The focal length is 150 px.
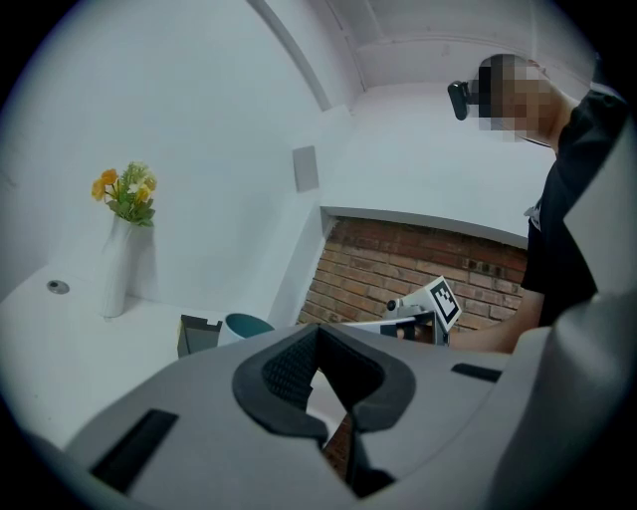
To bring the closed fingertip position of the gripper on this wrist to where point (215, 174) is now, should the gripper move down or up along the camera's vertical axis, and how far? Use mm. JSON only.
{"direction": "up", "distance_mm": 336}

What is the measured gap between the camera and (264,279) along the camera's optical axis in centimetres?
67.2

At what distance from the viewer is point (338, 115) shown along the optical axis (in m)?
0.805

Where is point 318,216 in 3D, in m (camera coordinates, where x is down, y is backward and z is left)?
(-0.196, -0.760, -0.005)

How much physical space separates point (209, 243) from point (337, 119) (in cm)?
106.1

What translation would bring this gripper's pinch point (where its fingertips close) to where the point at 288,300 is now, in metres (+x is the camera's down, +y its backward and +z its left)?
(0.163, -0.577, 0.149)

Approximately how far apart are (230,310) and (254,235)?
1.156 ft

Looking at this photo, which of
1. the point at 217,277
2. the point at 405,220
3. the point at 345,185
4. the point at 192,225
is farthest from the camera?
the point at 345,185

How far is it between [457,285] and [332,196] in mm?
695

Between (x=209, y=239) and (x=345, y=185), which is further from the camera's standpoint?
(x=345, y=185)

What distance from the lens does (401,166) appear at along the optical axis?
60.9 cm

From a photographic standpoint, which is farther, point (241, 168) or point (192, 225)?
point (241, 168)

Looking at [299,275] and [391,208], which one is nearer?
[391,208]

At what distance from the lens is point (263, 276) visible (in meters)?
0.681

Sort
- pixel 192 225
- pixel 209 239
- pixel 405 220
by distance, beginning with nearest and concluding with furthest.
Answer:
pixel 192 225, pixel 209 239, pixel 405 220

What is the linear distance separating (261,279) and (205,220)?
35.4 centimetres

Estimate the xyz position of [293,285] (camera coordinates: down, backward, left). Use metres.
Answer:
(0.146, -0.699, 0.118)

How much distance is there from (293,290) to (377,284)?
393mm

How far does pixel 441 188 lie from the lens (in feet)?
1.619

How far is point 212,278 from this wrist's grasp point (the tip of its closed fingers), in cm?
58.1

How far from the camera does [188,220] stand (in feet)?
1.315

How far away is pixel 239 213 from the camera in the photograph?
0.553 metres

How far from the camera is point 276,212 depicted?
0.701m

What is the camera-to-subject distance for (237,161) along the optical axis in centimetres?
48.4

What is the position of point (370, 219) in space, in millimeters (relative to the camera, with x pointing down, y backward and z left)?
(-184, -753, -277)

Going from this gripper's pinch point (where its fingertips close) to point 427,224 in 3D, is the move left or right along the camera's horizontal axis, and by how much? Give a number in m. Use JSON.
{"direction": "right", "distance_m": 0.452}

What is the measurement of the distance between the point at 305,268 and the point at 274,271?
15.7 centimetres
